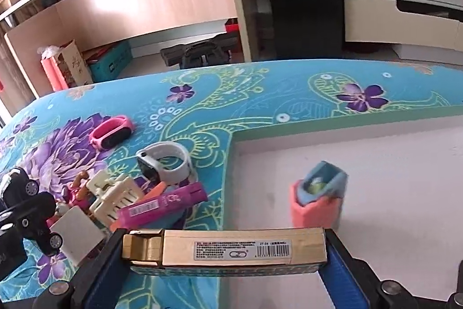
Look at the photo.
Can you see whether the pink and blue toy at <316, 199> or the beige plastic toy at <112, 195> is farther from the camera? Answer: beige plastic toy
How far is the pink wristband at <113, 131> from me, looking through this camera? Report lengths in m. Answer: 0.331
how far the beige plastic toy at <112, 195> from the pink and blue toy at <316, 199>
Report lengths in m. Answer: 0.175
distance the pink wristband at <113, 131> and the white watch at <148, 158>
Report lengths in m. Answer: 0.101
